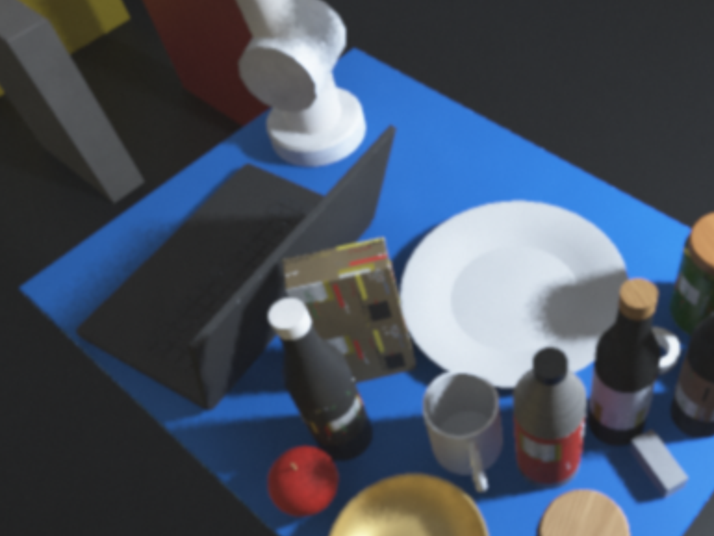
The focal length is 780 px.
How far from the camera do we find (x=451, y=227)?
3.139ft

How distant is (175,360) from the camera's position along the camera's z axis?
0.923m

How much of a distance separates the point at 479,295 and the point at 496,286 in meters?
0.024

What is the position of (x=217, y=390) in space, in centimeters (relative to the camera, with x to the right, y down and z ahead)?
(-14.3, 13.1, 85.6)

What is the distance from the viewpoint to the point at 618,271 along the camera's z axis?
0.868 meters

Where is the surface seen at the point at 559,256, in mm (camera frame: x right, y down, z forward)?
(245, -13, 918)

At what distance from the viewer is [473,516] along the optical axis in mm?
721

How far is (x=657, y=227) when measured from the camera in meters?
0.923

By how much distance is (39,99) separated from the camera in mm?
2210

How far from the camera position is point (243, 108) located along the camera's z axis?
247.3 centimetres

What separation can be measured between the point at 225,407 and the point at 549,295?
38.6 centimetres

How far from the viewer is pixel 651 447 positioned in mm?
729
